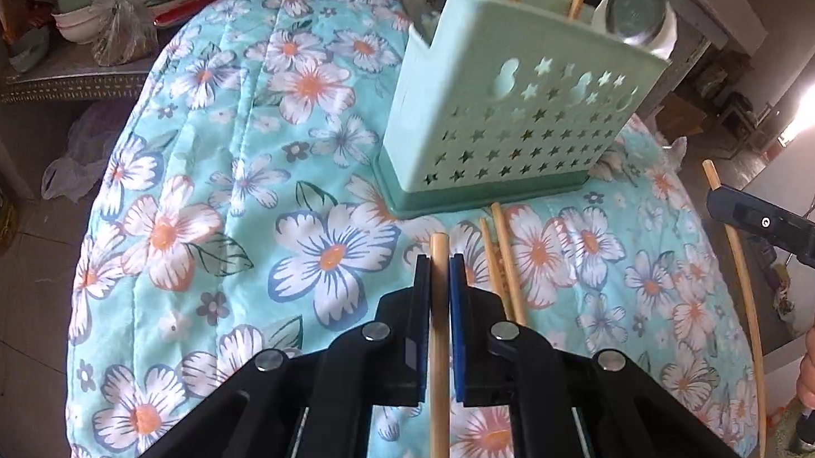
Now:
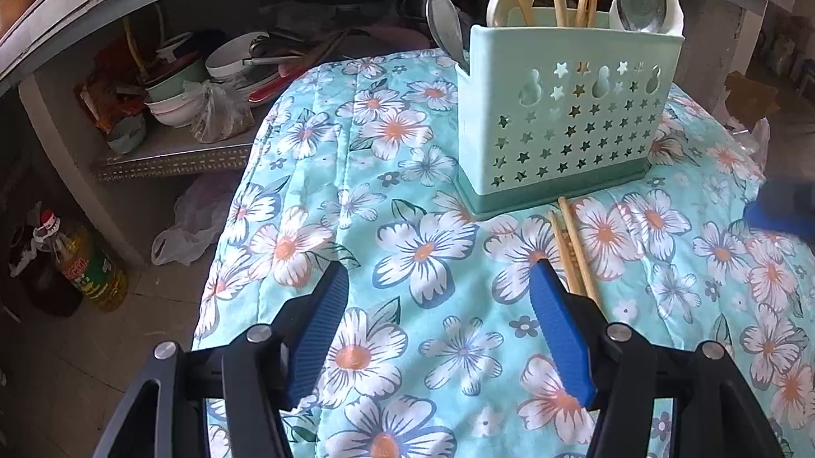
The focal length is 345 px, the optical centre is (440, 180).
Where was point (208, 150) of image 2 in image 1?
[104, 75]
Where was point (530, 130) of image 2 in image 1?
[484, 128]
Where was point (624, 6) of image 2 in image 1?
[616, 9]
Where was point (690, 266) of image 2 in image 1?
[621, 298]
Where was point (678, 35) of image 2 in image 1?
[664, 57]
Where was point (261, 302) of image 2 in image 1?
[137, 307]
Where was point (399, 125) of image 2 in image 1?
[317, 81]
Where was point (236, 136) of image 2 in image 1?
[135, 61]
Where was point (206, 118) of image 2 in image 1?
[108, 37]
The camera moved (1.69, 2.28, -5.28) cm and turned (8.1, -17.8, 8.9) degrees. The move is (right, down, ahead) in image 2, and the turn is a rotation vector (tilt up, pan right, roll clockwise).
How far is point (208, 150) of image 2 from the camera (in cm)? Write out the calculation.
Same point in image 1: (104, 75)
Lens distortion: too large to triangulate
Depth by eye ≈ 54.4 cm
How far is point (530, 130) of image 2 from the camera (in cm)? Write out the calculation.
Same point in image 1: (484, 128)
Lens distortion: small
With the camera's turn undone = (484, 128) rotated by (-8.1, 17.8, -8.9) degrees = (594, 159)
Shift in x = 594 - 530 = 64 px
Pixels from centre = 594 - 440 = 154 px
Depth = (focal length · move right - pixels from centre · move ahead) / shift = (345 · 1.69 - 154 · (-5.28)) / 64 = (583.05 - (-813.12)) / 64 = 1396.17 / 64 = 21.8 cm
